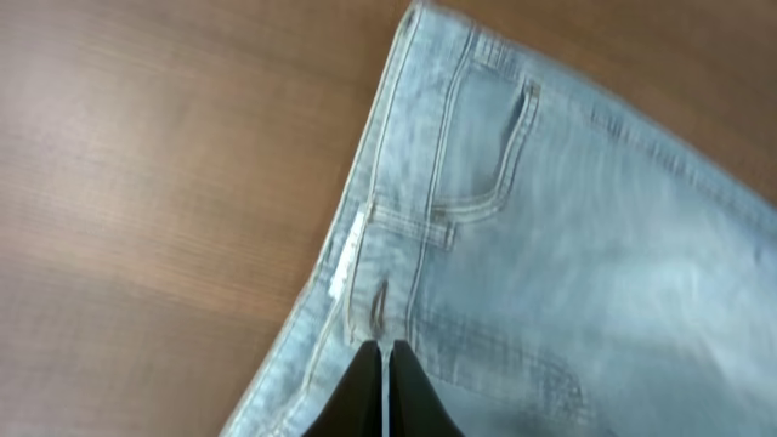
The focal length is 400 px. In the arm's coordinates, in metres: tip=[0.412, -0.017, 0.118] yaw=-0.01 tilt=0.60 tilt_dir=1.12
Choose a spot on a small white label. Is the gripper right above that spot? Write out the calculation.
Small white label: at (338, 281)
Going straight down, the gripper lands at: (320, 297)
Error right in the image ≈ 0.009 m
Error up in the image ≈ 0.010 m
Image right, in the arm's axes = (cos(yaw), sin(yaw)) = (cos(-0.01), sin(-0.01)) = (1.000, -0.010)
Image up, in the arm's axes = (-sin(yaw), cos(yaw)) = (0.010, 1.000)
Move = error right × image right + error up × image up = 0.009 × (1.000, -0.010) + 0.010 × (0.010, 1.000) = (0.009, 0.010) m
Goal = tip + move = (0.412, -0.017) + (0.009, 0.010) = (0.421, -0.007) m
Length of the move = √(0.009² + 0.010²) = 0.013 m
Lined up (within 0.02 m)? 0.013 < 0.02, so yes
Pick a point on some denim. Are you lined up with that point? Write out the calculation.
Denim: at (549, 248)
Going straight down, the gripper lands at: (320, 297)
Error right in the image ≈ 0.150 m
Error up in the image ≈ 0.030 m
Image right, in the arm's axes = (cos(yaw), sin(yaw)) = (cos(-0.01), sin(-0.01)) = (1.000, -0.010)
Image up, in the arm's axes = (-sin(yaw), cos(yaw)) = (0.010, 1.000)
Move = error right × image right + error up × image up = 0.150 × (1.000, -0.010) + 0.030 × (0.010, 1.000) = (0.150, 0.028) m
Goal = tip + move = (0.412, -0.017) + (0.150, 0.028) = (0.562, 0.011) m
Length of the move = √(0.150² + 0.028²) = 0.153 m
Lined up (within 0.02 m)? 0.153 ≥ 0.02, so no
